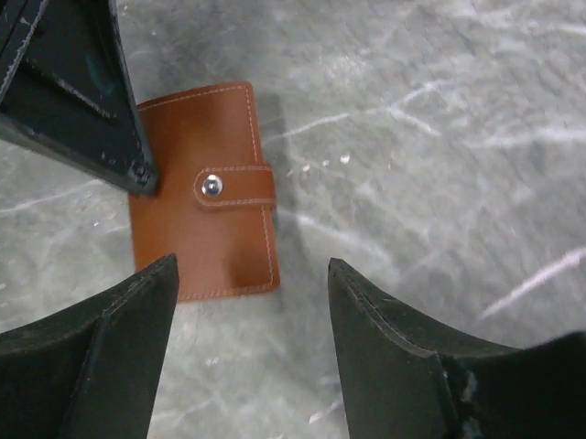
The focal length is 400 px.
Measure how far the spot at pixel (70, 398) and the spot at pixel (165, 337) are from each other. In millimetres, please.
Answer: 60 millimetres.
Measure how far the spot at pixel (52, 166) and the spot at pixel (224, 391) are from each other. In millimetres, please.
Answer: 163 millimetres.
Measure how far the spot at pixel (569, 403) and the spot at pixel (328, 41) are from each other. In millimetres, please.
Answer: 216 millimetres.
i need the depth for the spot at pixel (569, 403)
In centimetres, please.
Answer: 3.6 centimetres.
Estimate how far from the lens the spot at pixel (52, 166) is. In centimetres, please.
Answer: 22.6 centimetres.
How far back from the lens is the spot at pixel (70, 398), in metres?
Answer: 0.066 metres.
